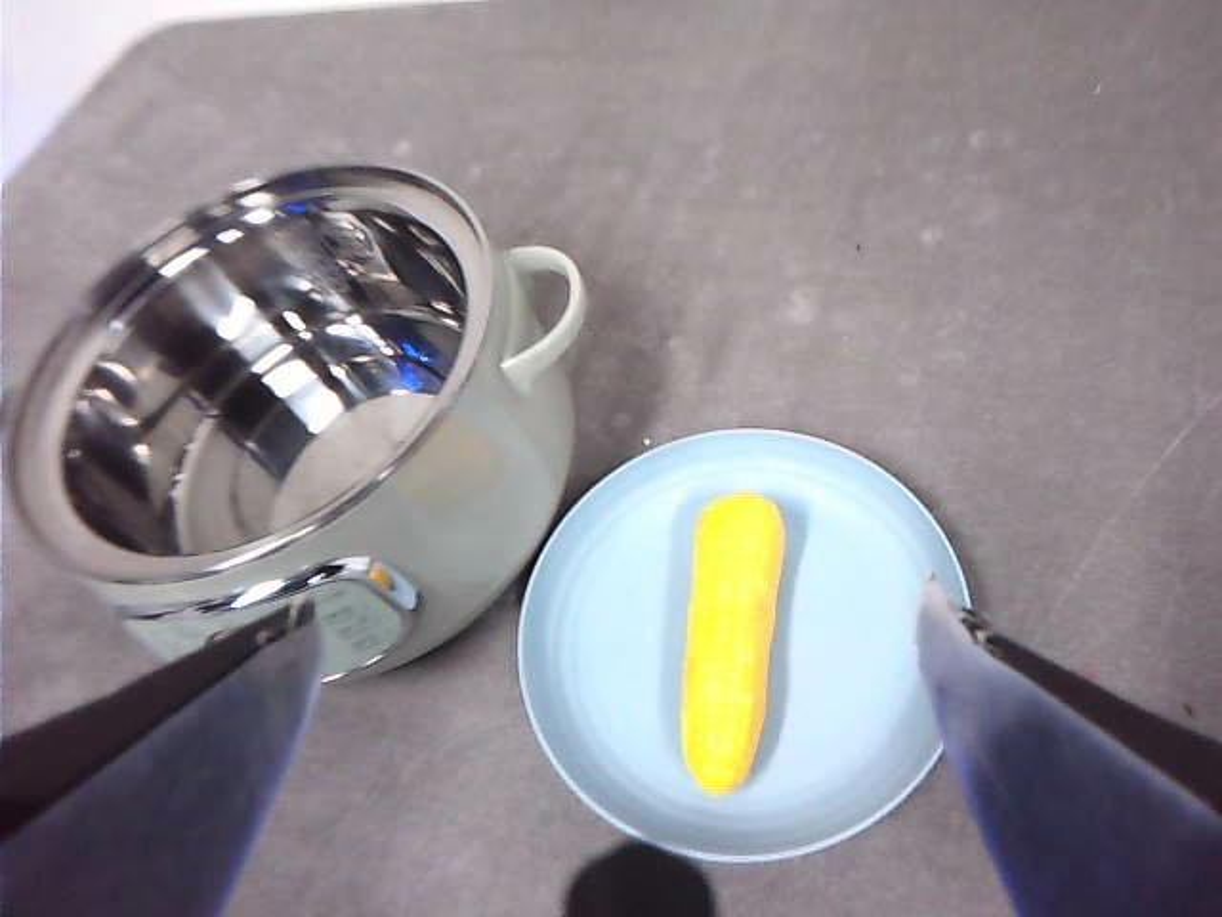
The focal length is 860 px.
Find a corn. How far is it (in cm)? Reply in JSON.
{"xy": [739, 530], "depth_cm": 38.9}
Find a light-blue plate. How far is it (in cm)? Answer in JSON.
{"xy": [850, 740], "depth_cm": 36.4}
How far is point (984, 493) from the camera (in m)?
0.413
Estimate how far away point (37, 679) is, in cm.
48.7
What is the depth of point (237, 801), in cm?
10.5
